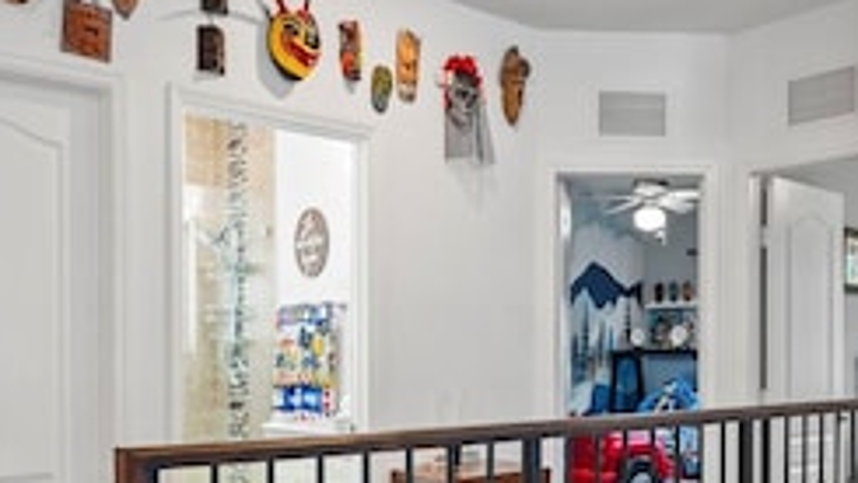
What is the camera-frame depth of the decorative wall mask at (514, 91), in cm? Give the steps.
Edges: (519, 47), (505, 122)
Real span across the view ≈ 32.8 cm
Span in the image = √((519 − 505)² + (122 − 47)²) = 76 px
Focal length ≈ 1020 px
Distance = focal length × real span / span in the image = 1020 × 32.8 / 76 = 440.2 cm
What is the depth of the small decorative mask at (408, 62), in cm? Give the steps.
Edges: (409, 29), (406, 103)
Real span across the view ≈ 28.6 cm
Span in the image = √((409 − 406)² + (103 − 29)²) = 74 px
Distance = focal length × real span / span in the image = 1020 × 28.6 / 74 = 394.2 cm
